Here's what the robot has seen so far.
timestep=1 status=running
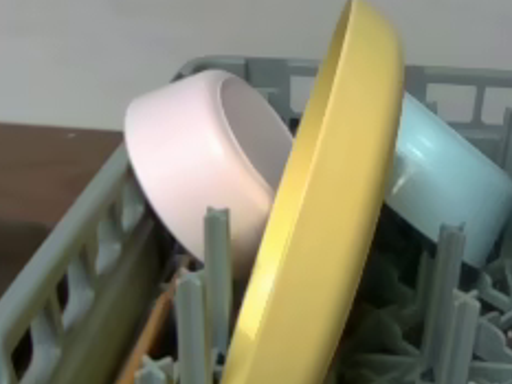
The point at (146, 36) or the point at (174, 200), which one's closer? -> I'd say the point at (174, 200).
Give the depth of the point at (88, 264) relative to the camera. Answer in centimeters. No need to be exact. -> I'd say 31 cm.
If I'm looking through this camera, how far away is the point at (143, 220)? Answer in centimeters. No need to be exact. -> 38 cm or so.
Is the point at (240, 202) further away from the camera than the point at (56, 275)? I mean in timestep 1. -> Yes.
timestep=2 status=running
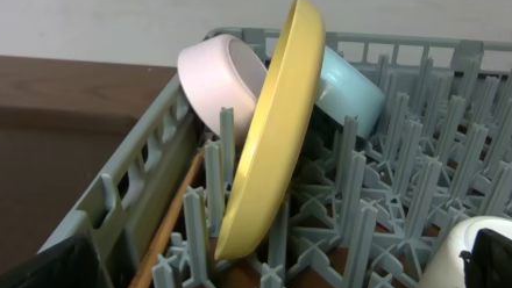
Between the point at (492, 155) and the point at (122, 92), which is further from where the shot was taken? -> The point at (122, 92) lies farther out.
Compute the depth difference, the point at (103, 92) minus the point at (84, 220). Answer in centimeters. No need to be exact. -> About 34 cm further away.
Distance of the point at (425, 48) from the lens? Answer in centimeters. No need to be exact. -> Depth: 47 cm.
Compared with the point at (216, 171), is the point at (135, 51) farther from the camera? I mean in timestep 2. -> Yes.
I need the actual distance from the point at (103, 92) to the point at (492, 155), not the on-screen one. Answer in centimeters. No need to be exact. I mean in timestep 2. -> They're about 50 cm apart.
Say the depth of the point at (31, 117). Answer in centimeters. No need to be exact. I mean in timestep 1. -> Around 66 cm.
